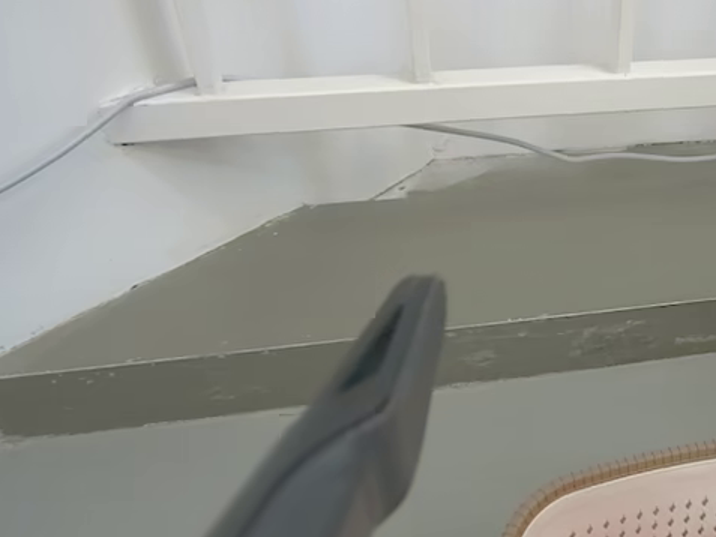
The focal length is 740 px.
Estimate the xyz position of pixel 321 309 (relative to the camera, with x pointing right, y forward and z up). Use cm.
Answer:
(-3.2, 75.4, -4.0)

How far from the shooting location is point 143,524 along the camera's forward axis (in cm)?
67.8

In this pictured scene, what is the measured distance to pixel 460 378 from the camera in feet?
2.393

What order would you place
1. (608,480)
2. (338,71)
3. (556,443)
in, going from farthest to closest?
1. (338,71)
2. (556,443)
3. (608,480)

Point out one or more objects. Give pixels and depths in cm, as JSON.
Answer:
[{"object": "basket", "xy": [628, 515], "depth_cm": 47.7}]

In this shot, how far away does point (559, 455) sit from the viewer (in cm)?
64.4

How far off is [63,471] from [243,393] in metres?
0.165

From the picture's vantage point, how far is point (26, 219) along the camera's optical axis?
717mm

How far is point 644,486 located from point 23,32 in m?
0.585

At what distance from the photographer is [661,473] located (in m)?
0.460

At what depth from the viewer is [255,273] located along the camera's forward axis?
818mm

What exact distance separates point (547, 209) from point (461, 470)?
1.129 ft

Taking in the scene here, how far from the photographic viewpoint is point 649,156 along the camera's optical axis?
91.1 cm

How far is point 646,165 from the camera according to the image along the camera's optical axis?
0.904 meters

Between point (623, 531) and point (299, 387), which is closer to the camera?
point (623, 531)

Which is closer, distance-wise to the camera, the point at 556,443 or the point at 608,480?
the point at 608,480

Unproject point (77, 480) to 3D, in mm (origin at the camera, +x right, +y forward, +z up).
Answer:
(-239, 730, -187)

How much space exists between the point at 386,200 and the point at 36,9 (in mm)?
405
